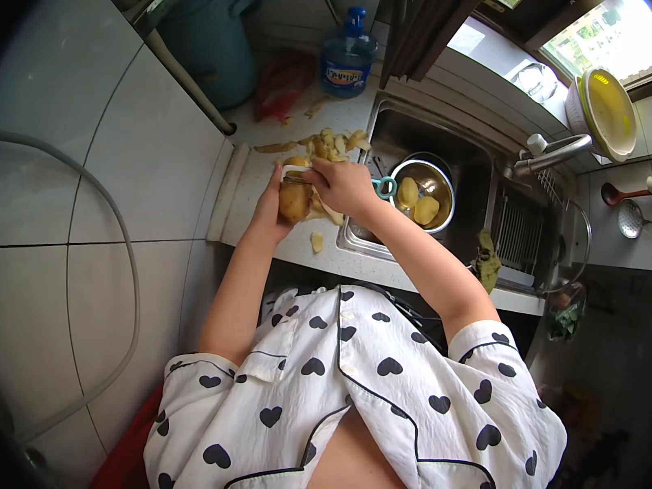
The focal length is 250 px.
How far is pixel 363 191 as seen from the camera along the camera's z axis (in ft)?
1.15

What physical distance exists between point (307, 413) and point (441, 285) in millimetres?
223

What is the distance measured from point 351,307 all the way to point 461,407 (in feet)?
0.65

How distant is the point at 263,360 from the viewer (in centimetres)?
24.1

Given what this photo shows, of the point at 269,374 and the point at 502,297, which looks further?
the point at 502,297

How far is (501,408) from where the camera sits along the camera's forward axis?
0.14 m

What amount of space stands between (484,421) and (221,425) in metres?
0.22

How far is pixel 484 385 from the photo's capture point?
0.17m

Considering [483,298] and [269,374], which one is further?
[483,298]

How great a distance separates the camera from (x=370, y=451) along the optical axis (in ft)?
0.49

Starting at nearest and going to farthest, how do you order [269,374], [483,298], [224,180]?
[269,374] < [483,298] < [224,180]

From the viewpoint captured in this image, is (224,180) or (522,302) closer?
(224,180)

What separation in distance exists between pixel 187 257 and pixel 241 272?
17.2 centimetres

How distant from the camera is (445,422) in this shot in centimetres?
15.4

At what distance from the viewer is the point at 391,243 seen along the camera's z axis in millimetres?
336

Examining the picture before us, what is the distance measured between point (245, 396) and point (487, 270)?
2.094ft

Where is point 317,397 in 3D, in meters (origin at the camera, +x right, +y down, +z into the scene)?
(-0.008, 0.136, 0.193)

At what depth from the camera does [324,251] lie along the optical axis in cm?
55.7

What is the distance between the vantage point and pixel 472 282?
11.08 inches

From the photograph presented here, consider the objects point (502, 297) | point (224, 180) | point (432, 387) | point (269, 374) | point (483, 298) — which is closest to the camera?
point (432, 387)

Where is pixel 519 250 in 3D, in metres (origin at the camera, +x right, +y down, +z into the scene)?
(0.693, 0.026, 0.699)

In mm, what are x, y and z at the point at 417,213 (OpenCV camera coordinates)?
(270, -90, 704)

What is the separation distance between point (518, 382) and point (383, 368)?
0.14 m
